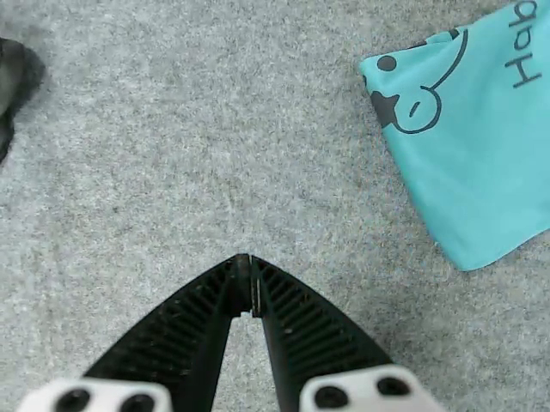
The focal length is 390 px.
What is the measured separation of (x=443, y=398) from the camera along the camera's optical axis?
0.267m

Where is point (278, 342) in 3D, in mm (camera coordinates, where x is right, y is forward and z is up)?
(3, 93, -33)

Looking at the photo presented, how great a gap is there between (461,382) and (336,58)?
9.05 inches

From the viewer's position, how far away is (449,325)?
10.29 inches

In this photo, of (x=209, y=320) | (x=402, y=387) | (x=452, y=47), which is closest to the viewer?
(x=402, y=387)

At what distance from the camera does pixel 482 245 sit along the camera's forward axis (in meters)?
0.248

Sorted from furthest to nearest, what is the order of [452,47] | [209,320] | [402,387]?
[452,47], [209,320], [402,387]

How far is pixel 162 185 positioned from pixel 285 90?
0.315 ft

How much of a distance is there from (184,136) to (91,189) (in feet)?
0.216

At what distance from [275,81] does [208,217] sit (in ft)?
0.307

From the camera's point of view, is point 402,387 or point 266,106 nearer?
point 402,387

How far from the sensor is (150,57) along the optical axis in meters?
0.234

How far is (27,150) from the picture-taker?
0.777 feet

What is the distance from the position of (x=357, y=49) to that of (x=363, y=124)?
4.5cm

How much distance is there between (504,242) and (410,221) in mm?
60

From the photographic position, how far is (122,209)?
0.244 meters

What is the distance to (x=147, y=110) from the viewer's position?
0.238 m

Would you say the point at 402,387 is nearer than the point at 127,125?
Yes

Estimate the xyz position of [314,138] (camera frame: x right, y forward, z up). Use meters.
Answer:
(0.031, 0.243, 0.040)

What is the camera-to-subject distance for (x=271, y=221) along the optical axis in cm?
24.8

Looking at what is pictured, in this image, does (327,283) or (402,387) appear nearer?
(402,387)

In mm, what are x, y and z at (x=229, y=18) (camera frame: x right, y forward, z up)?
(-21, 233, 109)

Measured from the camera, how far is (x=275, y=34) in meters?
0.235
